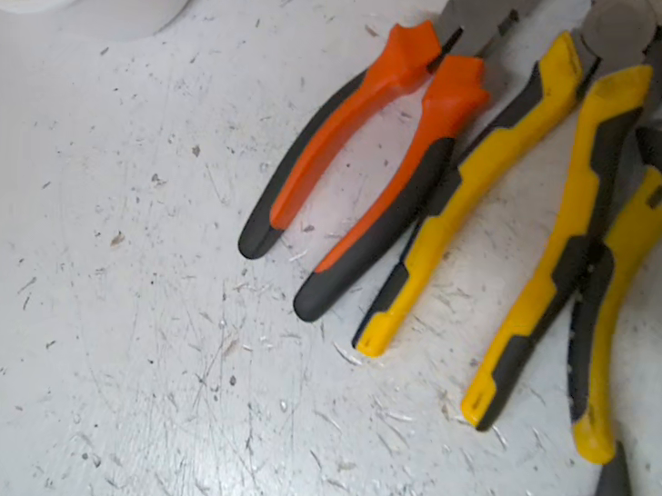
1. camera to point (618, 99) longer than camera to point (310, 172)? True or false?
false
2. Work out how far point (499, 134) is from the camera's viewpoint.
21 centimeters
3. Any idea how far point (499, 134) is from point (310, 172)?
7 centimeters
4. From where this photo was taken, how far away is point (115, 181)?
28 centimeters
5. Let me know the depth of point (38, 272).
29 centimeters
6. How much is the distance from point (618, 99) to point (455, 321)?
9 centimeters
